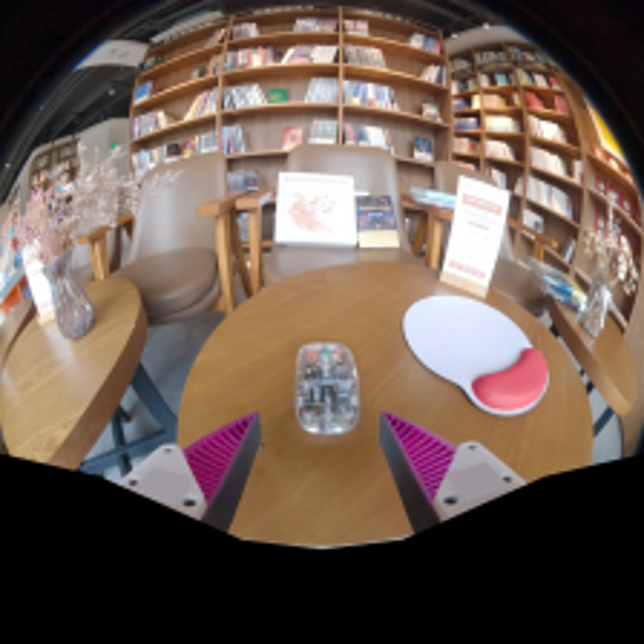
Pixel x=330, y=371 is 0.7 in above the table.
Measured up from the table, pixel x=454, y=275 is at 0.8 in.
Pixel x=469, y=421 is 0.0 in above the table.
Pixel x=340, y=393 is 0.7 in above the table.
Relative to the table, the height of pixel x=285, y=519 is 0.0 in.
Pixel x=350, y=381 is 0.8 in above the table.
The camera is 8.2 in above the table.
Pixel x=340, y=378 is 0.7 in above the table.
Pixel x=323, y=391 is 0.7 in above the table.
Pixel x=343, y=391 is 0.7 in above the table.
